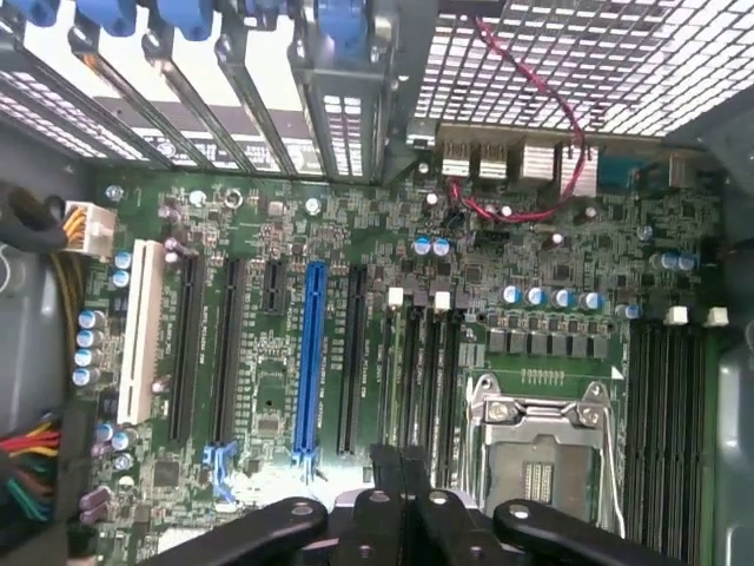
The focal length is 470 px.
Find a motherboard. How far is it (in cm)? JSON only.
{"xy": [280, 327], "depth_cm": 23.1}
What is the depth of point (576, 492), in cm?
22.7
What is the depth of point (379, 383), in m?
0.230
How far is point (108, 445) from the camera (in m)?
0.219
